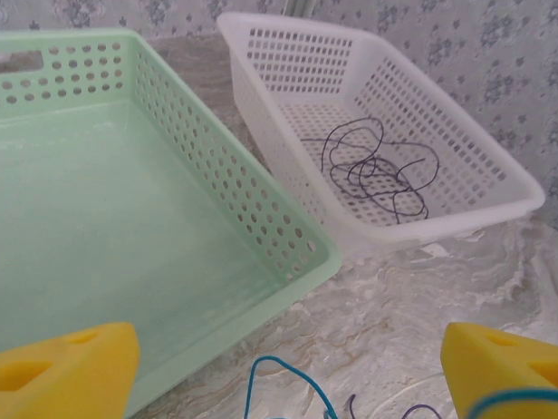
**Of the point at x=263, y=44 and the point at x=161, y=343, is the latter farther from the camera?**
No

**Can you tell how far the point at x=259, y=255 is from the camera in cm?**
Approximately 32.6 cm

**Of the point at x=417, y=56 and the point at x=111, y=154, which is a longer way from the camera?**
The point at x=417, y=56

